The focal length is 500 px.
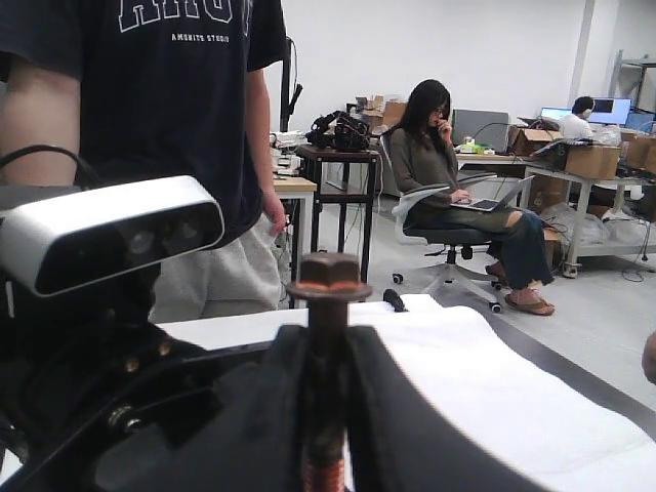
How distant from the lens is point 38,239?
0.516ft

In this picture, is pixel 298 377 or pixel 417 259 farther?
pixel 417 259

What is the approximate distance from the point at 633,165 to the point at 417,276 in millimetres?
1773

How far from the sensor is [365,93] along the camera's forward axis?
178.99 inches

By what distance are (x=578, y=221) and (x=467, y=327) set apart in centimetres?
308.6

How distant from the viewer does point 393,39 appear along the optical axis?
177.07 inches

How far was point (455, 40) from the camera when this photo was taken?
462.3 cm

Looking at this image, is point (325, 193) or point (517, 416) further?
point (325, 193)

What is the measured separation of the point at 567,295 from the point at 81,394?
3.262 metres

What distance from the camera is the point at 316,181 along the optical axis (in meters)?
2.064

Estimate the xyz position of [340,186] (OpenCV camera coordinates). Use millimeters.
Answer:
(61, -176, 2338)

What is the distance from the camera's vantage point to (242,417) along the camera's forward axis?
0.256 feet

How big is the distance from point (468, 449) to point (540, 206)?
3902 mm

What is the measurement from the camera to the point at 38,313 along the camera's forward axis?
0.180 meters

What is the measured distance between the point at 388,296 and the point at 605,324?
89.75 inches

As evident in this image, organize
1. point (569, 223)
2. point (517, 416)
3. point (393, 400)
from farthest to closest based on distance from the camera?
1. point (569, 223)
2. point (517, 416)
3. point (393, 400)

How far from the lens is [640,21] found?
4878mm

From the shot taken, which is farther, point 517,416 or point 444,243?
point 444,243

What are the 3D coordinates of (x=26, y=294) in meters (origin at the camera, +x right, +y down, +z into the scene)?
(-0.104, 0.024, 0.175)

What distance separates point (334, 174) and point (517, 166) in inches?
69.70

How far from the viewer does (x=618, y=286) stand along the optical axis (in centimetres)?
323.8

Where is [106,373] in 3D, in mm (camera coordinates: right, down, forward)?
(-76, 52, 175)

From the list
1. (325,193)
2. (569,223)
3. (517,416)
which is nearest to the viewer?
(517,416)
